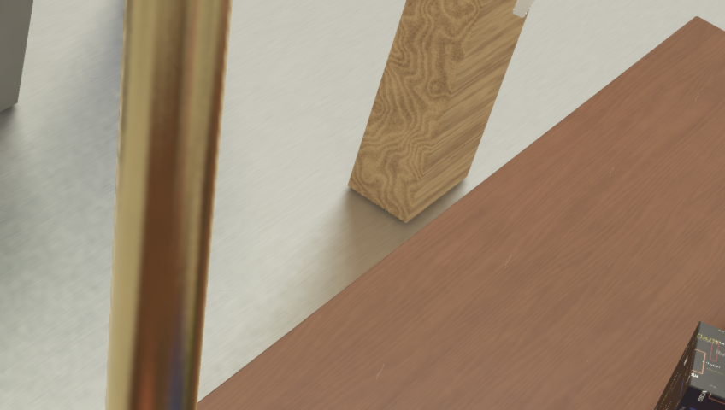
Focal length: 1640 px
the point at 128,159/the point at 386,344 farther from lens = The point at 386,344
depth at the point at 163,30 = 78.3 cm
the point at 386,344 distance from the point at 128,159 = 53.3 cm
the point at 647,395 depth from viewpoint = 136.2 cm
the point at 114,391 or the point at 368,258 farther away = The point at 368,258
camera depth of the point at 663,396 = 114.9 cm
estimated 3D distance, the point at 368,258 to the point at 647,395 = 111.0 cm
